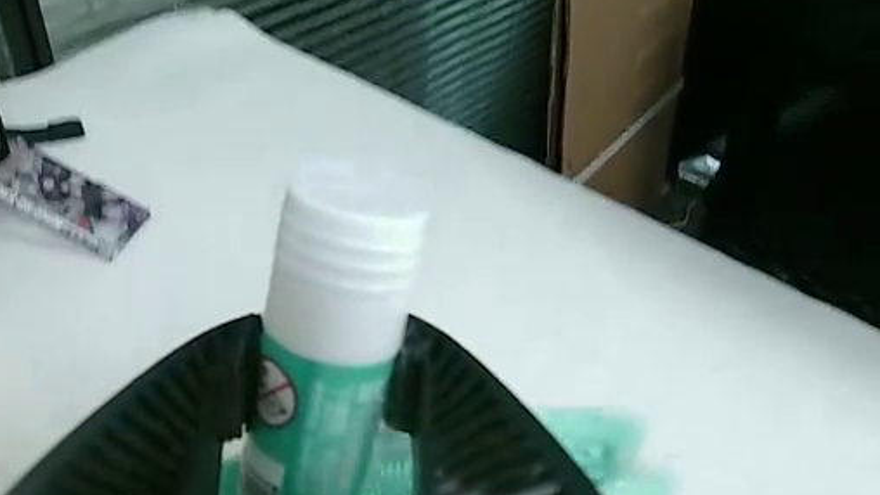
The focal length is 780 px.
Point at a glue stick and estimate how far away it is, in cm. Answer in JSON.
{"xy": [354, 220], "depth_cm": 11.7}
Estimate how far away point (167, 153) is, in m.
0.579
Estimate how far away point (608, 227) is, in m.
0.502
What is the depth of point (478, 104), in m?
1.253
